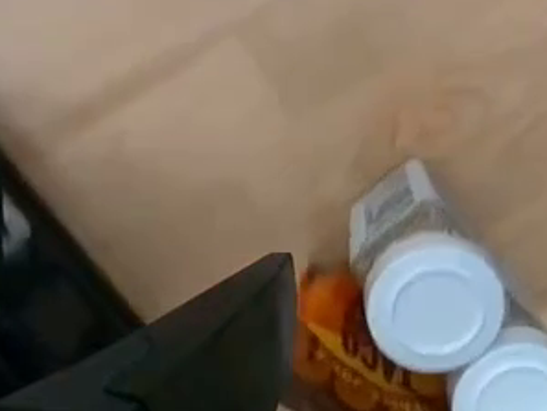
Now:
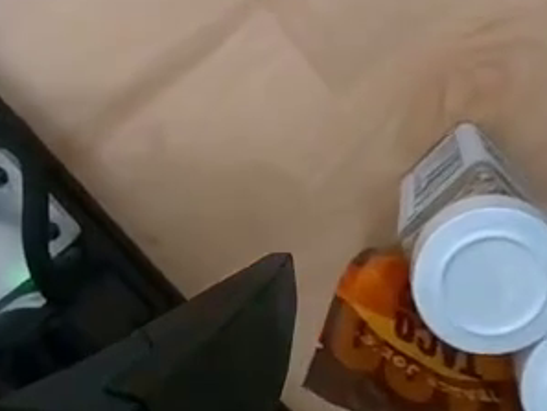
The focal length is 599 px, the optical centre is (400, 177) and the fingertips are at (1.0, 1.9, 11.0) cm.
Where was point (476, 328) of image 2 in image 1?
[418, 348]
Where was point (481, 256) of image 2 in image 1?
[429, 286]
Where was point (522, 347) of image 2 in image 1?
[456, 366]
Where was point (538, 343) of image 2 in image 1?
[471, 364]
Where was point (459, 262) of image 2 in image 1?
[410, 290]
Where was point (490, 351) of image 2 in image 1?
[429, 368]
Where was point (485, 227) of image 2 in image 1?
[435, 261]
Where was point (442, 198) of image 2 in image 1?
[395, 229]
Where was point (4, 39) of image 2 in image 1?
out of view
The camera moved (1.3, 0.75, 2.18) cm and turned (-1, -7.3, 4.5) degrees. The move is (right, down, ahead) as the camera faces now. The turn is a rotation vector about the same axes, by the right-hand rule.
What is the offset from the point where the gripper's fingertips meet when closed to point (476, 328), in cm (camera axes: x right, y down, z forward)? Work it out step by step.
Same point in image 1: (418, 348)
Lens distortion: small
Corrected for the turn = (418, 348) rotated by (1, 7.3, -4.5) degrees = (508, 334)
Parallax in x = 508 - 476 = 32 px
Pixels from centre = 508 - 400 = 108 px
Depth = (focal length * move right - pixels from centre * move ahead) / parallax = (599 * 1.3 - 108 * 2.18) / 32 = (778.7 - 235.44) / 32 = 543.26 / 32 = 17.0 cm
Right of the camera = (x - centre x) * depth / focal length = (476 - 400) * 17.0 / 599 = 2.2 cm
Down from the camera = (y - centre y) * depth / focal length = (328 - 177) * 17.0 / 599 = 4.3 cm
Offset = (right, down, depth) - fingertips = (2.2, 4.3, 17.0) - (1.0, 1.9, 11.0) = (1.2, 2.4, 6.0) cm
Would the fingertips close on that exact spot? no
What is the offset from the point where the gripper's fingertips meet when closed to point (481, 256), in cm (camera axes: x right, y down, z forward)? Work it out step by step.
Same point in image 1: (429, 286)
Lens distortion: small
Corrected for the turn = (429, 286) rotated by (1, 7.3, -4.5) degrees = (514, 271)
Parallax in x = 514 - 481 = 33 px
Pixels from centre = 514 - 400 = 114 px
Depth = (focal length * move right - pixels from centre * move ahead) / parallax = (599 * 1.3 - 114 * 2.18) / 33 = (778.7 - 248.52) / 33 = 530.18 / 33 = 16.1 cm
Right of the camera = (x - centre x) * depth / focal length = (481 - 400) * 16.1 / 599 = 2.2 cm
Down from the camera = (y - centre y) * depth / focal length = (256 - 177) * 16.1 / 599 = 2.1 cm
Offset = (right, down, depth) - fingertips = (2.2, 2.1, 16.1) - (1.0, 1.9, 11.0) = (1.2, 0.2, 5.1) cm
Would the fingertips close on that exact spot? no
